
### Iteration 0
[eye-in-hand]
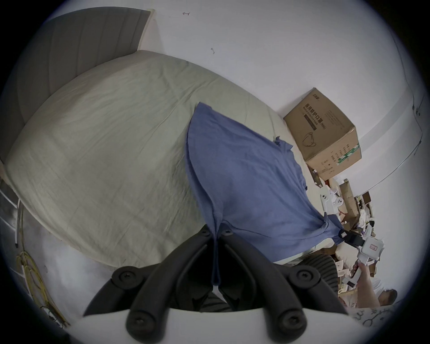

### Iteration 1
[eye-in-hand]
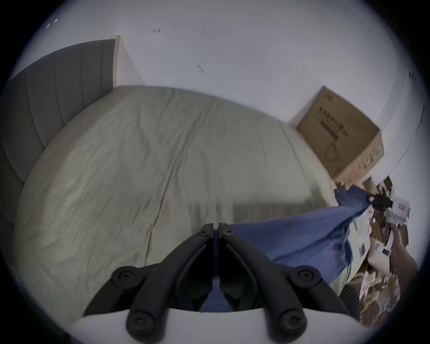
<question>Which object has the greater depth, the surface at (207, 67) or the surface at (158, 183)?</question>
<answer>surface at (207, 67)</answer>
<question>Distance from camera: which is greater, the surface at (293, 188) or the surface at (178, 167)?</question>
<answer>surface at (293, 188)</answer>
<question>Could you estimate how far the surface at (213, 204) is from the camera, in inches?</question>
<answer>10.5</answer>
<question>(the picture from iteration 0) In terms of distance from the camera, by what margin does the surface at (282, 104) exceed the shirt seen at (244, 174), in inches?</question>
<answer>26.2</answer>
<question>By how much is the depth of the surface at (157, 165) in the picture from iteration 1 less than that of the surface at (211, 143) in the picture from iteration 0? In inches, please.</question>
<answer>2.8</answer>
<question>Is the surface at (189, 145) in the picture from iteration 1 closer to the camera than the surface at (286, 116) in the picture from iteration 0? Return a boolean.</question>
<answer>true</answer>
